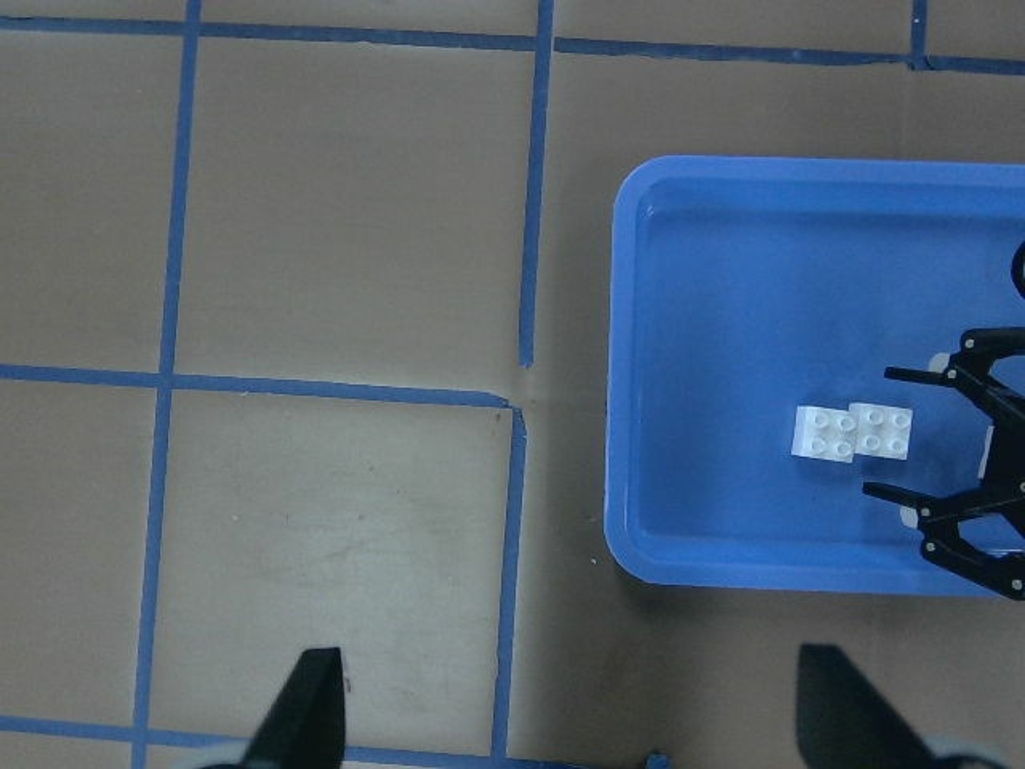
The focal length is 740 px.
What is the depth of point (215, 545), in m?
0.500
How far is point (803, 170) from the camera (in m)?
0.457
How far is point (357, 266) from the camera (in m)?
0.501
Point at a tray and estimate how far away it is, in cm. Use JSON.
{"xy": [721, 322], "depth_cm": 48.9}
